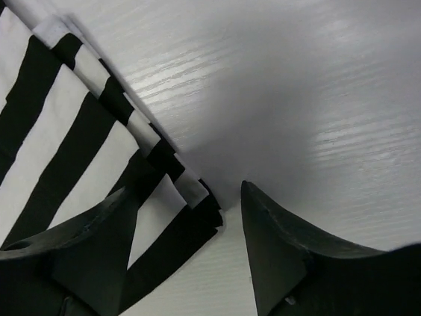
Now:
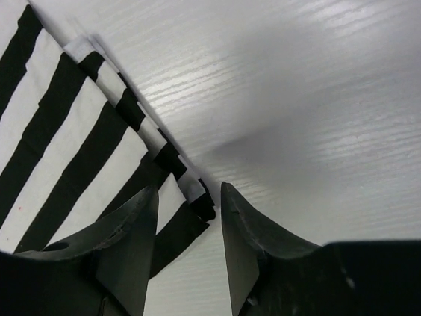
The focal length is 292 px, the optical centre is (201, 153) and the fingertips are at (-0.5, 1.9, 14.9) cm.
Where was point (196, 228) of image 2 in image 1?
[202, 233]
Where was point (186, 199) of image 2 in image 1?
[187, 202]
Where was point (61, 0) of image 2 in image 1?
out of view
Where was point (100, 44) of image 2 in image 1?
[76, 25]
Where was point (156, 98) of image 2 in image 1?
[144, 89]
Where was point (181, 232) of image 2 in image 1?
[184, 238]
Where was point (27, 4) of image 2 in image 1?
out of view
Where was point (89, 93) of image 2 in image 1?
[65, 84]
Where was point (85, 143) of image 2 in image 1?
[64, 142]
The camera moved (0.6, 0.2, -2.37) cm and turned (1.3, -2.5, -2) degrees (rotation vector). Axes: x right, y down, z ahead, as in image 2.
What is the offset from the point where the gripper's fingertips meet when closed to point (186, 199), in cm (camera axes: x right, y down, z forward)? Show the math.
Same point in image 1: (187, 202)
Lens distortion: small, but there's too little parallax to triangulate reliably
Depth ≈ 17.8 cm
Right of the camera = (x - centre x) × depth / focal length = (186 - 201) × 17.8 / 292 = -0.9 cm
Down from the camera = (y - centre y) × depth / focal length = (199 - 153) × 17.8 / 292 = 2.8 cm
From the fingertips = (right, down, depth) - fingertips = (-0.9, 2.8, 17.8) - (-0.5, 1.9, 14.9) = (-0.4, 0.9, 2.9) cm
Would closing now pinch that exact spot? no
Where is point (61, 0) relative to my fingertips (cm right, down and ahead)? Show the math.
Same point in image 1: out of view, so can't triangulate
Depth ≈ 16.7 cm
Right of the camera ≈ -8.2 cm
Down from the camera ≈ -9.0 cm
From the fingertips = (right, down, depth) - fingertips = (-8.2, -9.0, 16.7) - (-0.5, 1.9, 14.9) = (-7.7, -10.9, 1.8) cm
Would closing now pinch that exact spot? no
